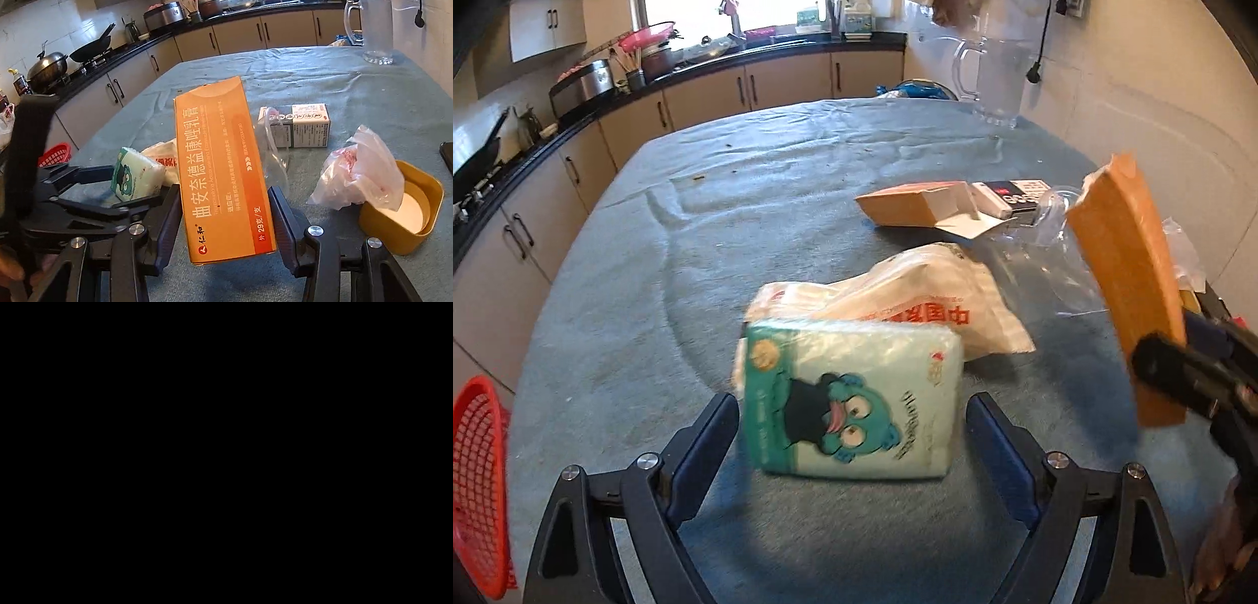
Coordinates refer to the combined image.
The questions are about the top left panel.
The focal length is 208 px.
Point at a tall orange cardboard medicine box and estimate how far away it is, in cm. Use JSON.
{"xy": [224, 173], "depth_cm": 10.9}
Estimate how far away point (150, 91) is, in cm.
49.7
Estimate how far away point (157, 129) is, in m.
0.329
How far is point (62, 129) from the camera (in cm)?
76.1
